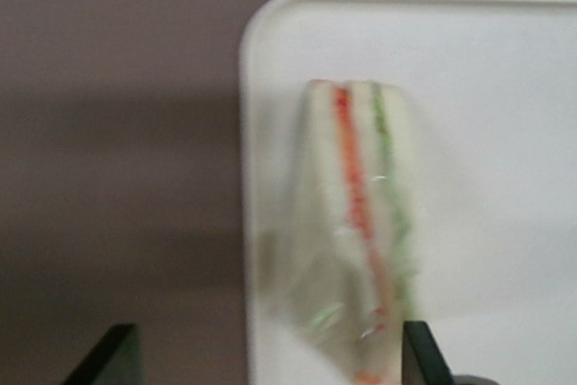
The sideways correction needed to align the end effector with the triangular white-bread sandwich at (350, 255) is 1.8 cm to the right.
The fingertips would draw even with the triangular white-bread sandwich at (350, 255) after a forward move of 8.4 cm.
